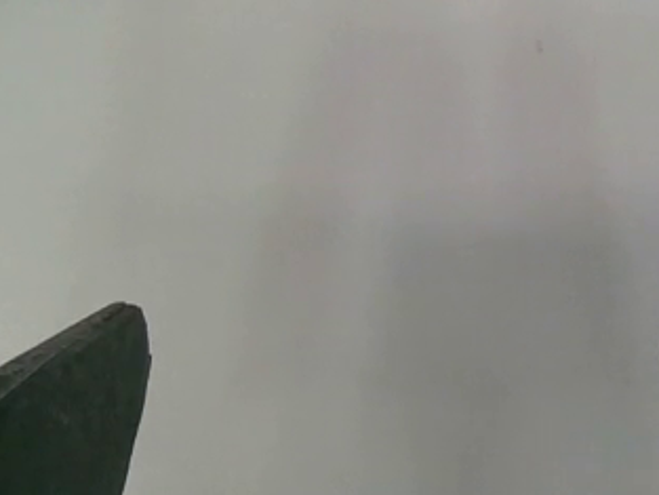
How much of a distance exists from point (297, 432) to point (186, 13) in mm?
149

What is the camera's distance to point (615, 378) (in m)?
0.224

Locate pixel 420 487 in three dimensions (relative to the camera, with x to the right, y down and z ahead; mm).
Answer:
(22, 57, 217)

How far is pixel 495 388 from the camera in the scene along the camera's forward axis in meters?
0.227

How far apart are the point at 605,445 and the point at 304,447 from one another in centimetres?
7.3

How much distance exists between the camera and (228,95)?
283 millimetres

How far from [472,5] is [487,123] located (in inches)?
1.89

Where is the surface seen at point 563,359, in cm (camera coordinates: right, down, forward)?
(6.0, 2.8, 22.8)

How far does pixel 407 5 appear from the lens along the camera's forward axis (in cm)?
29.3

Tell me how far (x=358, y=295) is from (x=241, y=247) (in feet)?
0.121

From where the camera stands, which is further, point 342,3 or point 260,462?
point 342,3

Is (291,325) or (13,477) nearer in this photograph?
(13,477)

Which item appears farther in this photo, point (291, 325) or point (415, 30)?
point (415, 30)

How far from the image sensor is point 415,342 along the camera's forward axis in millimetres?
235

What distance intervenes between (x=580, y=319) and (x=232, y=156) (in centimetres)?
11.1

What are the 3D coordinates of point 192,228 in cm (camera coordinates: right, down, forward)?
(-3.8, -0.5, 26.1)

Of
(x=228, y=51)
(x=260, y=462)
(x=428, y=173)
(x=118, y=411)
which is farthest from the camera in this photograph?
(x=228, y=51)

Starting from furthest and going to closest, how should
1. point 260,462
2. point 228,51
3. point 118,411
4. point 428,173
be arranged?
1. point 228,51
2. point 428,173
3. point 260,462
4. point 118,411

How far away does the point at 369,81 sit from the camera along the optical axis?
27.9 centimetres

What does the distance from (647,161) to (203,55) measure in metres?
0.141

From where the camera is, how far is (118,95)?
28.8cm

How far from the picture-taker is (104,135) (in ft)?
0.923

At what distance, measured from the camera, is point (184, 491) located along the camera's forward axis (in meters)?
0.225
